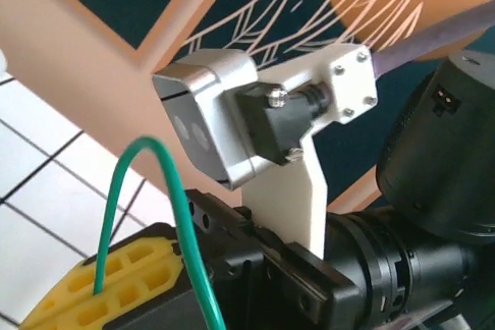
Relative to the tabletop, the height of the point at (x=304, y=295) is 0.215 metres.
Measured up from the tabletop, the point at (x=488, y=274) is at 0.253 metres.
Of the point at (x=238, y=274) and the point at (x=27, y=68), the point at (x=27, y=68) is lower.
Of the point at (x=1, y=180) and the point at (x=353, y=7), the point at (x=1, y=180) is lower.
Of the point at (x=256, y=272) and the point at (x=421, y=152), the point at (x=256, y=272) is lower.
